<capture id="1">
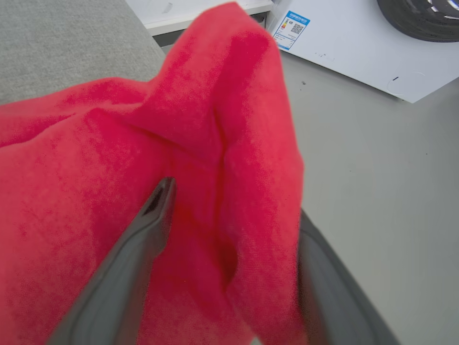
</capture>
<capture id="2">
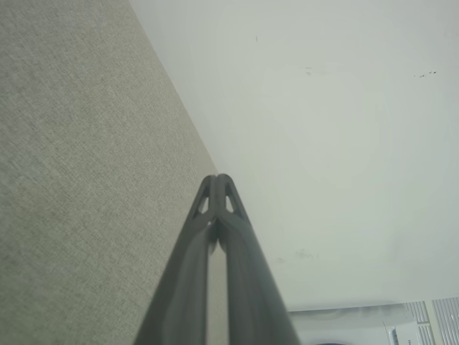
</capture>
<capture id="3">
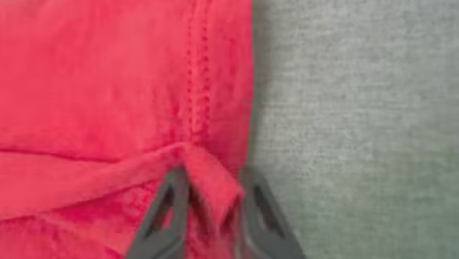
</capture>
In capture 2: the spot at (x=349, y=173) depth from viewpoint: 71.7 cm
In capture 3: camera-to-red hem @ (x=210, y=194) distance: 9.6 cm
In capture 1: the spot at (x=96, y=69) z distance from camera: 14.8 cm
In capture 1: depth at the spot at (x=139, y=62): 17.1 cm
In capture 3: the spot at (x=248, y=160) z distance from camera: 12.2 cm
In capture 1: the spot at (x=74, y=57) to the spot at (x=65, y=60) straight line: 0.7 cm
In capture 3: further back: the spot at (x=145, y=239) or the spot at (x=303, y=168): the spot at (x=303, y=168)
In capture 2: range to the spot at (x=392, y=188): 74.5 cm
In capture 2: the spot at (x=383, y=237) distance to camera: 88.9 cm
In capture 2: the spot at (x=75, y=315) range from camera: 15.5 cm
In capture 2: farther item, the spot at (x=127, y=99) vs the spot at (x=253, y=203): the spot at (x=253, y=203)
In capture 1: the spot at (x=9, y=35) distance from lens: 13.1 cm
